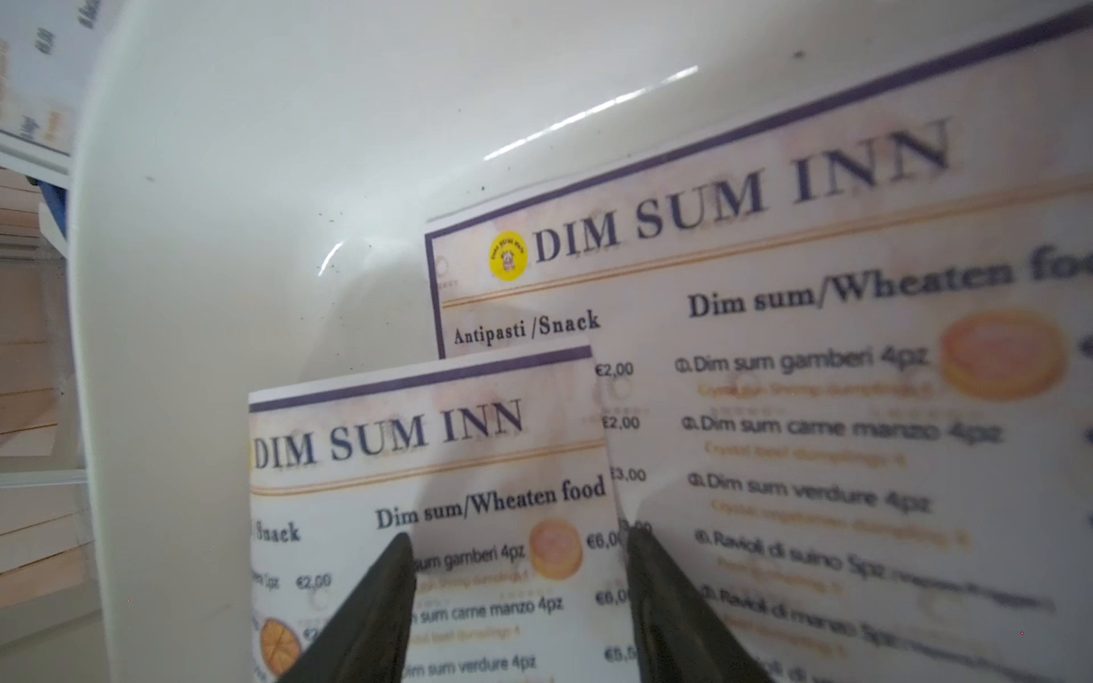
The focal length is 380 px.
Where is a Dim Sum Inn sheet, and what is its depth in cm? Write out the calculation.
Position in the image: (457, 451)
Endpoints: (252, 518), (616, 509)
Size in pixels = √((616 - 252)² + (518 - 509)²) = 364 px
Actual size ≈ 10.3 cm
Distance = focal length · actual size / size in pixels = 380 · 10.3 / 364 = 10.8 cm
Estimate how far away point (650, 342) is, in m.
0.087
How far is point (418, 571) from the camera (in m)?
0.101
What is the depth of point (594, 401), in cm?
9.5
